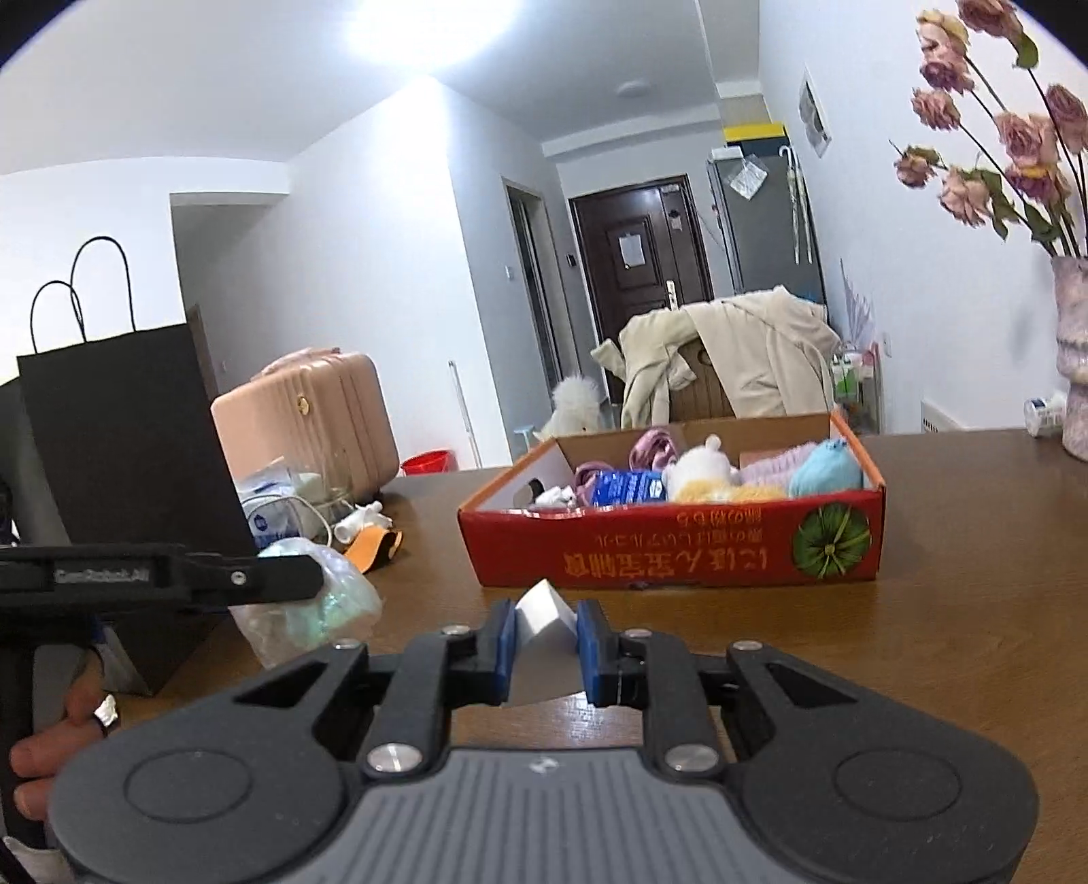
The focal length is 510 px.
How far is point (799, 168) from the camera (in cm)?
218.3
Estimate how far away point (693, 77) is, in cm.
269.9
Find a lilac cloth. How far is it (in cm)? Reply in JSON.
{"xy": [655, 452], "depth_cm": 51.6}
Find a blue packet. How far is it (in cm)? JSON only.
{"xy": [640, 486], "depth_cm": 47.6}
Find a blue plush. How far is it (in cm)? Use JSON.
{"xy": [829, 470], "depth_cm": 31.5}
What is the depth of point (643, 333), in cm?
116.2
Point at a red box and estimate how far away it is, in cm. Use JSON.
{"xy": [651, 545], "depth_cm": 35.3}
